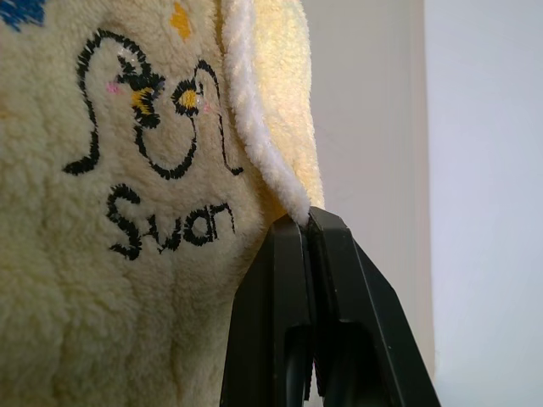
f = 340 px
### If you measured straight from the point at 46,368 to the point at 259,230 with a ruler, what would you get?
about 5.8 centimetres

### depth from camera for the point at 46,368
about 5.8 centimetres

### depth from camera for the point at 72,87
about 6.5 centimetres

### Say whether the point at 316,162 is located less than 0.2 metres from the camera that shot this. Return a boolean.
true

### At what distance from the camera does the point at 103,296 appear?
about 6.3 centimetres

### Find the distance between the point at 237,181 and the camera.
about 9.2 centimetres

